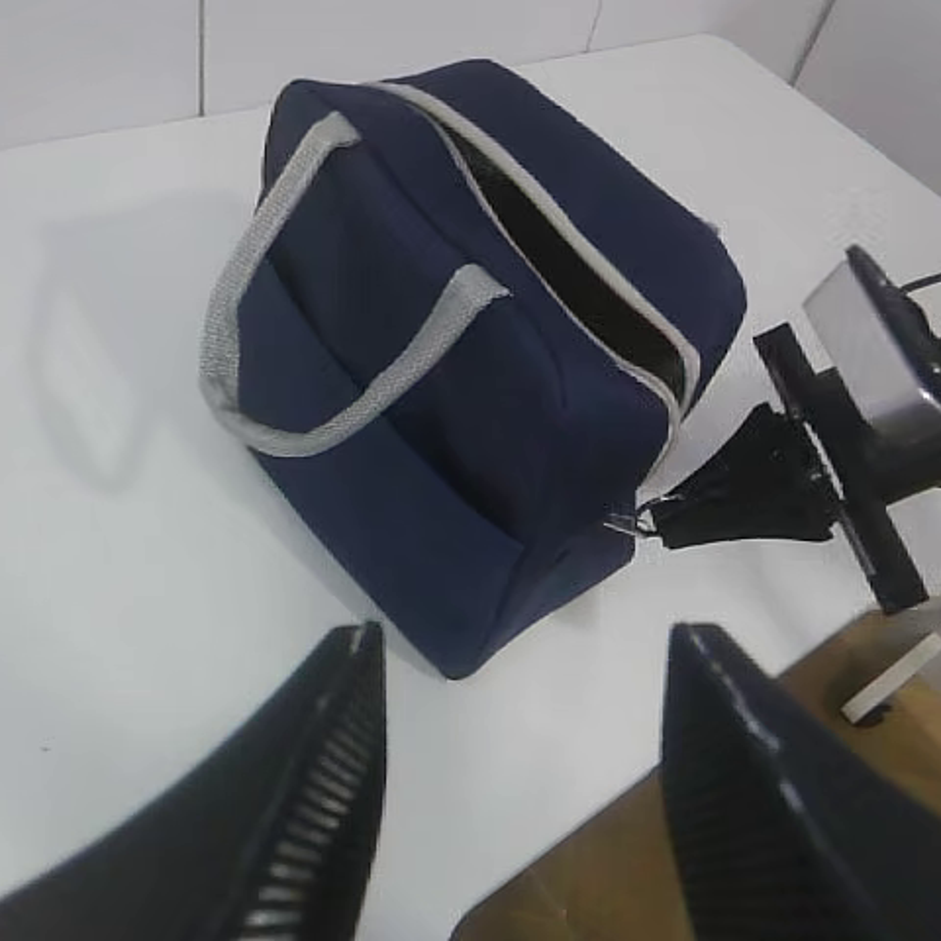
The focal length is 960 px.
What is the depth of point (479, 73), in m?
0.467
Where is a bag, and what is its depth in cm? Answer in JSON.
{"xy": [467, 328], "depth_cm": 37.7}
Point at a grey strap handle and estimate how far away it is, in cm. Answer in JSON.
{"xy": [473, 289], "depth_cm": 36.1}
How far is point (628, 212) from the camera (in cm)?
42.7
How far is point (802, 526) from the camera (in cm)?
43.5
